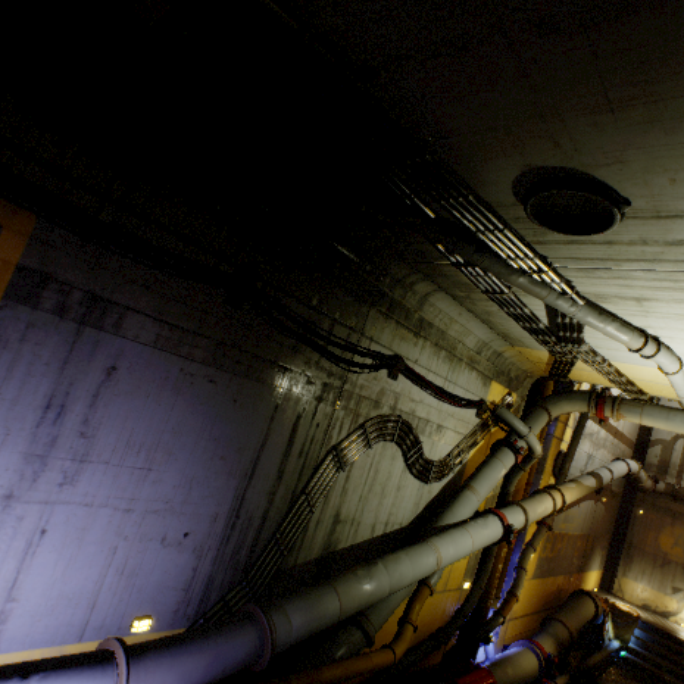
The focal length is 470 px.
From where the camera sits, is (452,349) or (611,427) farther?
(611,427)

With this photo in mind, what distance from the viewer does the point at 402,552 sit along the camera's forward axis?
6.60m

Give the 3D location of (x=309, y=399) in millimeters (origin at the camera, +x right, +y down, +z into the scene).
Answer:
(-408, 781, 6349)

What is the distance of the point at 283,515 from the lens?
20.7 ft

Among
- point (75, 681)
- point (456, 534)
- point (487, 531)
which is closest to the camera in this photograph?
point (75, 681)

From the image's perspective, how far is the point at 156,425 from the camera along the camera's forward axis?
5.02 meters

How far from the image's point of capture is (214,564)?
5696 millimetres

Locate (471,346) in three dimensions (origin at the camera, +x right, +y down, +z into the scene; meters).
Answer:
(2.52, 0.10, 8.89)

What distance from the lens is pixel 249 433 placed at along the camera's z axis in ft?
19.0

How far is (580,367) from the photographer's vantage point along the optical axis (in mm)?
8914

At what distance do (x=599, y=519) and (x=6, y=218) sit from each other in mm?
19464

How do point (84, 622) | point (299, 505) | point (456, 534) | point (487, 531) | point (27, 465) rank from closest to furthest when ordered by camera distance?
point (27, 465), point (84, 622), point (299, 505), point (456, 534), point (487, 531)

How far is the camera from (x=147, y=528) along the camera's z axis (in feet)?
16.7

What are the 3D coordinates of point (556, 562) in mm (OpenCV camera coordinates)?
(6848, 7046, 14136)

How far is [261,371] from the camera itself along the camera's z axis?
578 cm

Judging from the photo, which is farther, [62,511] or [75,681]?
[62,511]

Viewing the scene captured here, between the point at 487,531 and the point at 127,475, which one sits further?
the point at 487,531

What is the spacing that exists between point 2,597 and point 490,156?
555 centimetres

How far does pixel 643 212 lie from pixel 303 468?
494 cm

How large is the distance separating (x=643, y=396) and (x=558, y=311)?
14.7 ft

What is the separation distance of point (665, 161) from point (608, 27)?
1.13 metres

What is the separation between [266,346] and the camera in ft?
19.0

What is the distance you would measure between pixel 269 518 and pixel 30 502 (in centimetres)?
268
